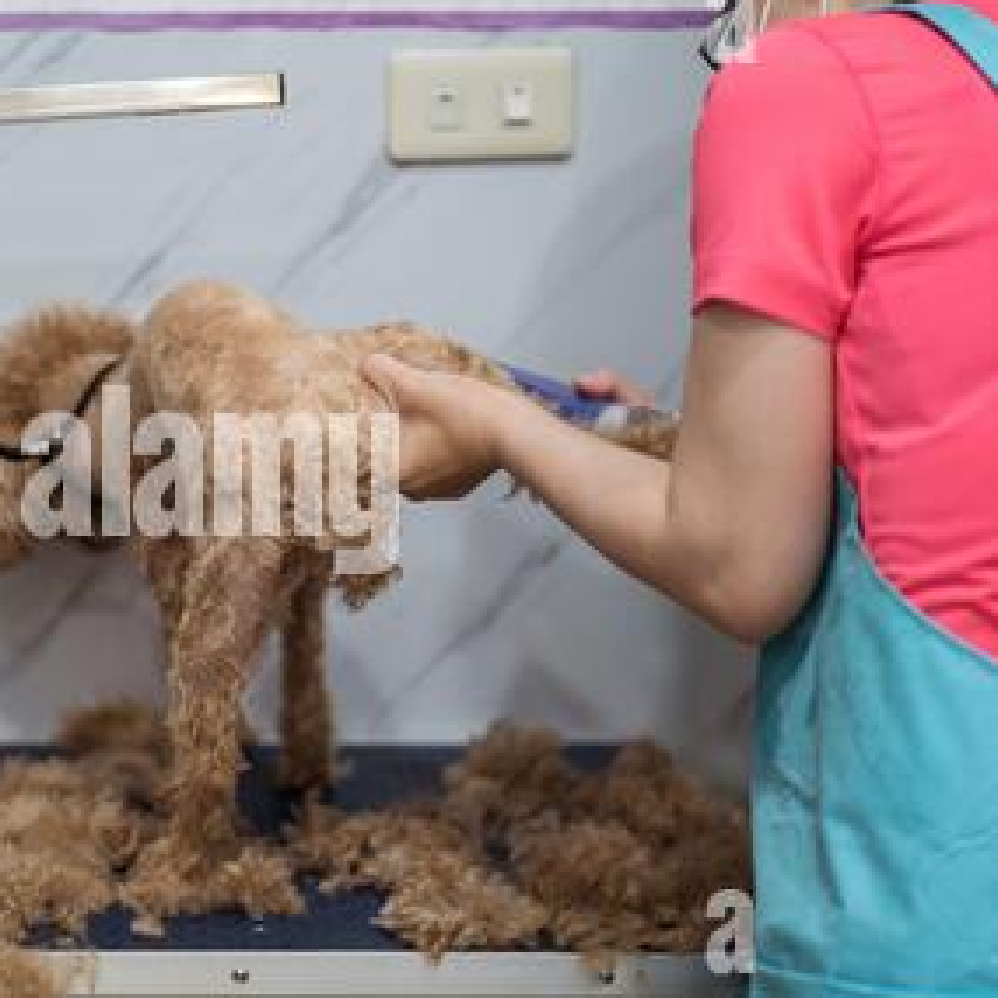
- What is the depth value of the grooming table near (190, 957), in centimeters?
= 139.4
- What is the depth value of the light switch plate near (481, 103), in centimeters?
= 165.5
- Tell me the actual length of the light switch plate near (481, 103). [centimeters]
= 11.9
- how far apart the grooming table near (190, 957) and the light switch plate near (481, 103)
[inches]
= 23.9
